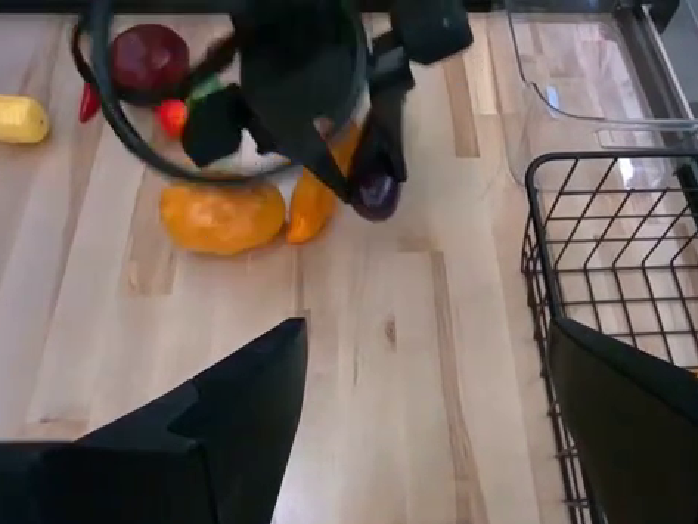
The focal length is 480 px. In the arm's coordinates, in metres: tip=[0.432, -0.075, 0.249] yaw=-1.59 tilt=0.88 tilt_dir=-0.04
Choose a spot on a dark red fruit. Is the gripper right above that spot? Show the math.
Dark red fruit: pixel (149, 49)
Going straight down, the gripper lands at: (398, 469)
Error right in the picture ≈ -0.221 m
Error up in the picture ≈ 0.327 m
Picture right, in the arm's axes = (cos(yaw), sin(yaw)) = (cos(-1.59), sin(-1.59)) = (-0.019, -1.000)
Picture up, in the arm's axes = (-sin(yaw), cos(yaw)) = (1.000, -0.019)
Move = error right × picture right + error up × picture up = -0.221 × (-0.019, -1.000) + 0.327 × (1.000, -0.019) = (0.331, 0.215) m
New position = tip + move = (0.432, -0.075) + (0.331, 0.215) = (0.763, 0.140) m
Distance to move = √(0.331² + 0.215²) = 0.395 m
Lined up (within 0.02 m)? 0.395 ≥ 0.02, so no
